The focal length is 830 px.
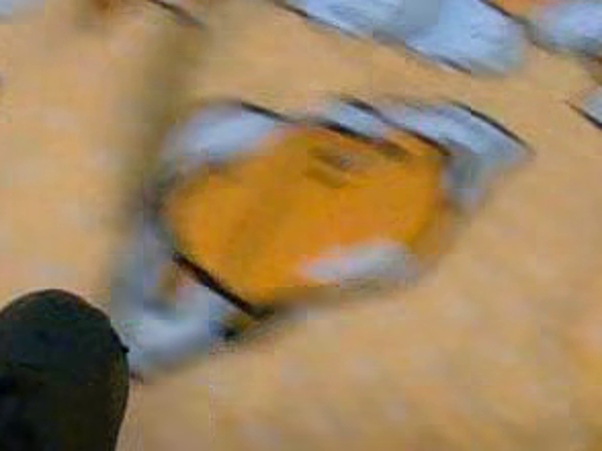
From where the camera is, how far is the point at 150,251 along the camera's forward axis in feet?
1.143

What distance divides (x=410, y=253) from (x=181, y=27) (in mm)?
176

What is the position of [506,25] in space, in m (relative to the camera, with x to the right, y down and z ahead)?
(0.137, -0.132, 0.558)

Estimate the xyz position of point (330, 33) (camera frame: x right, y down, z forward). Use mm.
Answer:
(18, -115, 512)

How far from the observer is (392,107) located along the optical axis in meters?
0.452

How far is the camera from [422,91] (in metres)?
0.472

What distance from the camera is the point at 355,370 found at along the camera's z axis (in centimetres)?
33.6

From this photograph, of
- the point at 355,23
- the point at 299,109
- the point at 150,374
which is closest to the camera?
the point at 150,374

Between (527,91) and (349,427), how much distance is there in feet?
0.836

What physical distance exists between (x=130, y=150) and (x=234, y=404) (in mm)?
116

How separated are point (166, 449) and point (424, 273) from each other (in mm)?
130

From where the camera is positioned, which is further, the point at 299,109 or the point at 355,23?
the point at 355,23

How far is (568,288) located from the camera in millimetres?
362

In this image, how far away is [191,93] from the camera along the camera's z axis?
432 millimetres

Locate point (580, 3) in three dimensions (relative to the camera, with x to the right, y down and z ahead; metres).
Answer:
(0.204, -0.162, 0.610)

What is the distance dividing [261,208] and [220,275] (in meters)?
0.044

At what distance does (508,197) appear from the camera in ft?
1.321

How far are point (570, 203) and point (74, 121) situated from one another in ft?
0.768

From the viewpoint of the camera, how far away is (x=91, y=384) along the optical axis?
8.9 cm

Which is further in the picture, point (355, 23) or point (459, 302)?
point (355, 23)

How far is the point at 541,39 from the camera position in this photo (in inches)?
21.56

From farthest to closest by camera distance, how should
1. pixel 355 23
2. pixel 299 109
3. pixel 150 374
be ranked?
pixel 355 23 → pixel 299 109 → pixel 150 374

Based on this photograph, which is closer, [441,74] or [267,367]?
[267,367]
